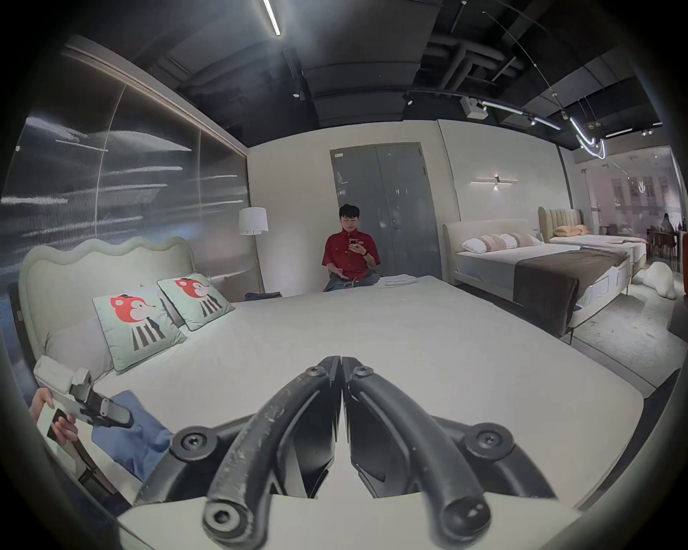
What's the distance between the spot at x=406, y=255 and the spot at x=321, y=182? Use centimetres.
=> It's about 168.4 centimetres.
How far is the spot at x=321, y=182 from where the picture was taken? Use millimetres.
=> It's 2849 millimetres away.
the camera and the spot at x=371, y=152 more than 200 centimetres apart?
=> yes
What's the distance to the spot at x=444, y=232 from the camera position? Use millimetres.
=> It's about 2817 millimetres away.
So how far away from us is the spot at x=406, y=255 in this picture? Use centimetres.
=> Looks like 296.9 centimetres.
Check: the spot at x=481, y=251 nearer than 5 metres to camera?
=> yes
